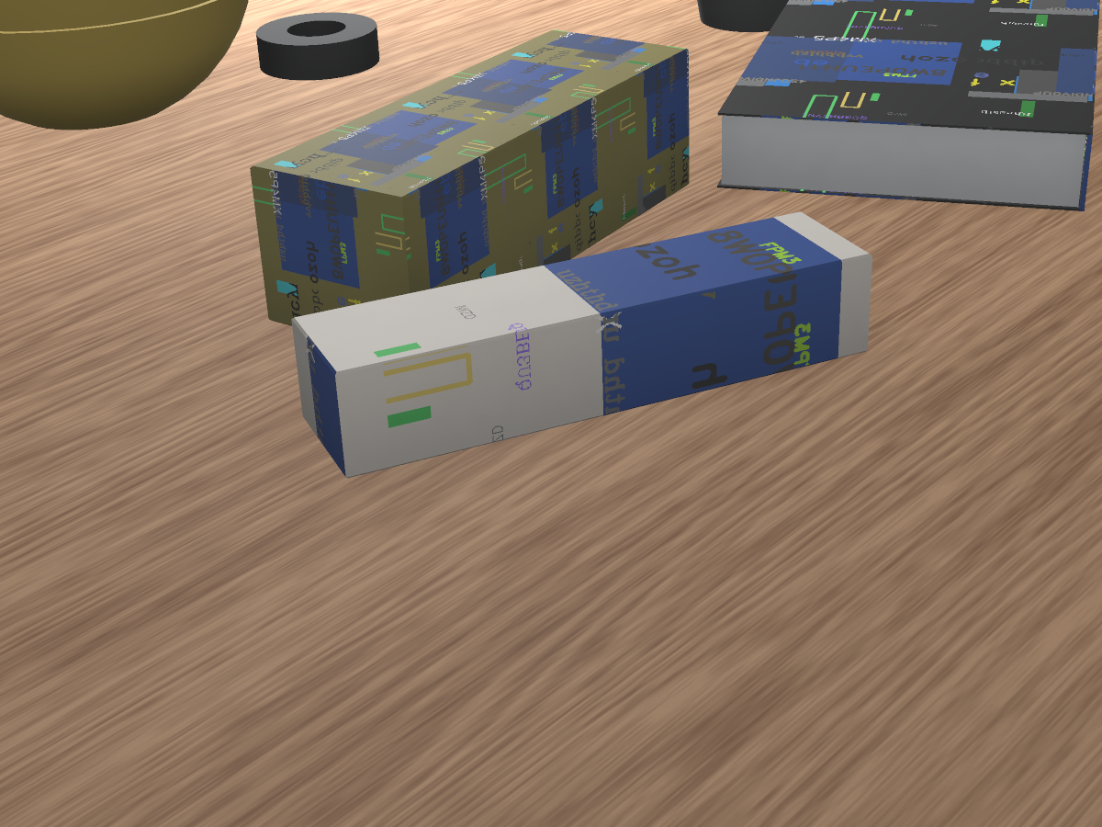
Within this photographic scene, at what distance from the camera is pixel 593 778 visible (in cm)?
42.1

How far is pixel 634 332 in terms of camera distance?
576 millimetres

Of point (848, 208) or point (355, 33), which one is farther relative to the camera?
point (355, 33)

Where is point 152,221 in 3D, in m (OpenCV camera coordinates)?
(-0.172, -0.083, 0.760)

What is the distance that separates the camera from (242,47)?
3.271 feet

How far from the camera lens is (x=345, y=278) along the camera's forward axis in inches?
24.85

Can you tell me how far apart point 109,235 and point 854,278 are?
326mm

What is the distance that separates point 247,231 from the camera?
0.75 meters

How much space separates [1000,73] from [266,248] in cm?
34.9

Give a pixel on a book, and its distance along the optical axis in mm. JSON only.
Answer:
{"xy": [919, 102], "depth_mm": 757}

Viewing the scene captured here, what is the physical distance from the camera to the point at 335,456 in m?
0.56

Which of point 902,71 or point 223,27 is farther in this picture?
point 223,27

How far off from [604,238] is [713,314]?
147 millimetres

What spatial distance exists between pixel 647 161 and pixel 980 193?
0.14m

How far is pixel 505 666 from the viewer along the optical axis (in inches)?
18.23

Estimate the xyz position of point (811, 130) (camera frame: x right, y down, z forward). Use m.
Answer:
(0.111, -0.121, 0.749)

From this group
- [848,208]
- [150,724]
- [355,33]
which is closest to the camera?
[150,724]

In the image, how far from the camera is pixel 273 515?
0.54 metres
